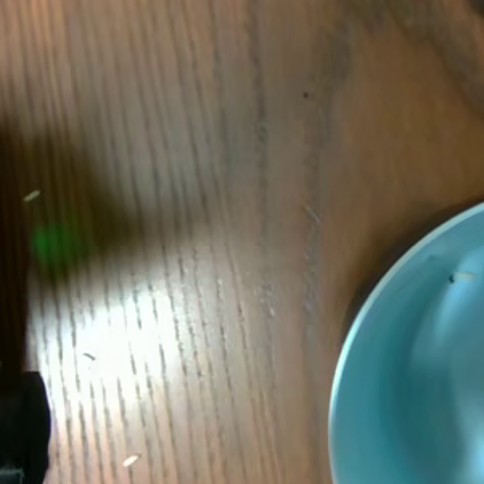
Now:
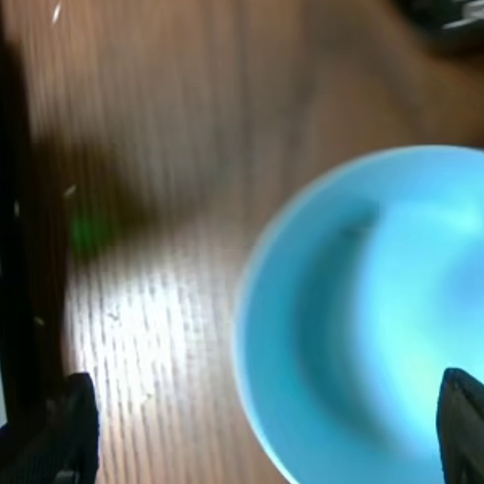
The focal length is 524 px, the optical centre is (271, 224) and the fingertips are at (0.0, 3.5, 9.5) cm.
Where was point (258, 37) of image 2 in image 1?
out of view
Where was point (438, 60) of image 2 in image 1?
out of view
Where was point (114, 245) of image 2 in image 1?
[90, 264]
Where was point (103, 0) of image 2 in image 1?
out of view
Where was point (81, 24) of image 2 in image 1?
out of view
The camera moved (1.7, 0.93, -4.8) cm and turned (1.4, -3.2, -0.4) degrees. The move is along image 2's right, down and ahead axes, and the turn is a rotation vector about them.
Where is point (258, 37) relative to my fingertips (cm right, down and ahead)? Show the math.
Same point in image 1: out of view, so can't triangulate
Depth: about 22.7 cm
Right of the camera = (x - centre x) * depth / focal length = (258 - 271) * 22.7 / 524 = -0.6 cm
Down from the camera = (y - centre y) * depth / focal length = (37 - 224) * 22.7 / 524 = -8.1 cm
From the fingertips = (right, down, depth) - fingertips = (-0.6, -8.1, 22.7) - (0.0, 3.5, 9.5) = (-0.6, -11.6, 13.2) cm
Between the fingers? no
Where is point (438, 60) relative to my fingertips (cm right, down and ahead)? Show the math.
Same point in image 1: out of view, so can't triangulate
Depth: about 20.7 cm
Right of the camera = (x - centre x) * depth / focal length = (438 - 271) * 20.7 / 524 = 6.6 cm
Down from the camera = (y - centre y) * depth / focal length = (60 - 224) * 20.7 / 524 = -6.5 cm
From the fingertips = (right, down, depth) - fingertips = (6.6, -6.5, 20.7) - (0.0, 3.5, 9.5) = (6.6, -10.0, 11.2) cm
Between the fingers? no
